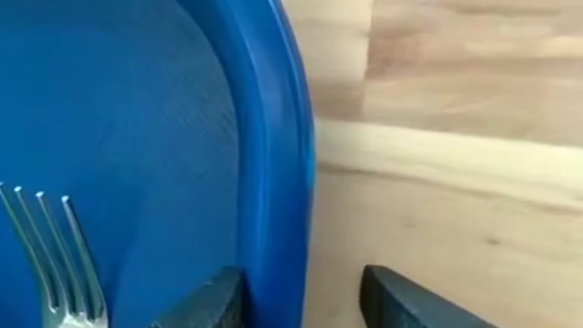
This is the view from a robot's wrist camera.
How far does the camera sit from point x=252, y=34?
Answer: 95 millimeters.
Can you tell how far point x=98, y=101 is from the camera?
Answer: 125 millimeters.
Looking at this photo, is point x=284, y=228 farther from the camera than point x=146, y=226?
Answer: Nope.
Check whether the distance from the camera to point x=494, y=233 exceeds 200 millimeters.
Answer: Nope.
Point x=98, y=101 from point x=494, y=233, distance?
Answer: 102 millimeters.
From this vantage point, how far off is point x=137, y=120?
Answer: 123 millimeters.
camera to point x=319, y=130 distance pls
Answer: 105 millimeters.
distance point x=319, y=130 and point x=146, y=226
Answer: 54 millimeters.
